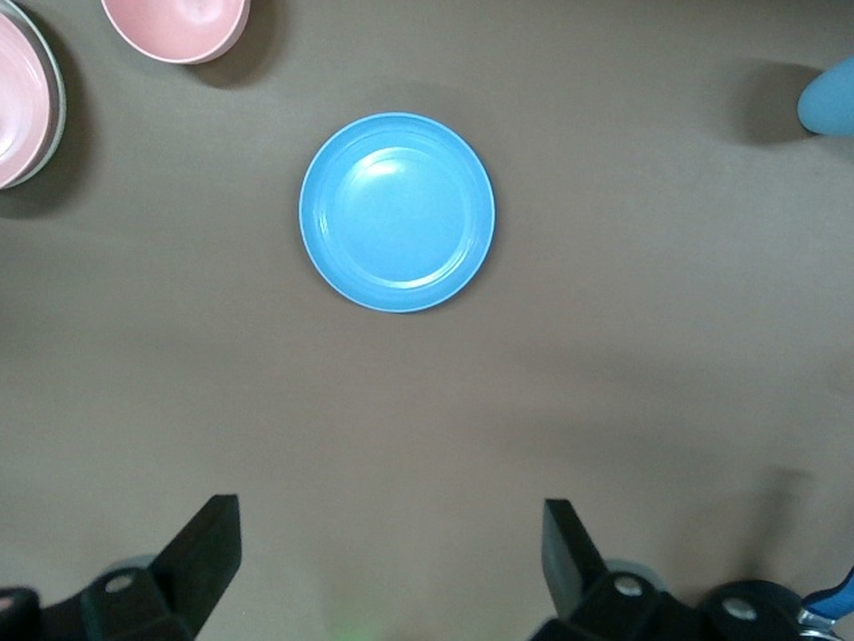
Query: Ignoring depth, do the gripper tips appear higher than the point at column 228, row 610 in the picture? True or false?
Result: true
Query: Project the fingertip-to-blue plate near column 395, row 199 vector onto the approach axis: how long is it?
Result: 15.4in
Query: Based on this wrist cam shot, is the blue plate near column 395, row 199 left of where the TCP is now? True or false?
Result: true
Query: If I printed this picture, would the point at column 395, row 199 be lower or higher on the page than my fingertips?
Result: higher
